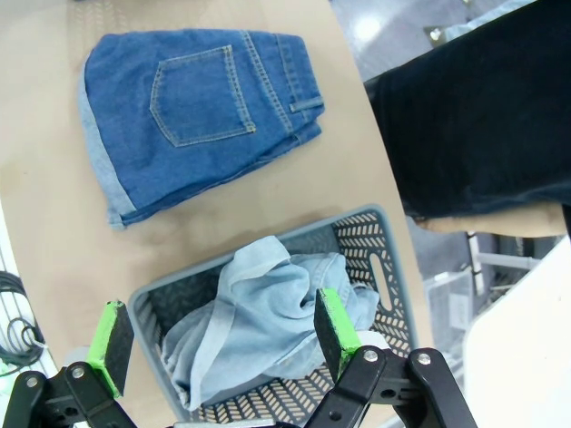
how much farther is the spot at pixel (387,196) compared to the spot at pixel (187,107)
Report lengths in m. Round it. 0.12
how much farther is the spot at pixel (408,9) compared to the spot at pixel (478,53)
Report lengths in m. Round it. 1.23
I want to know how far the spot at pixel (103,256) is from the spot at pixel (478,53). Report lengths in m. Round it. 0.62
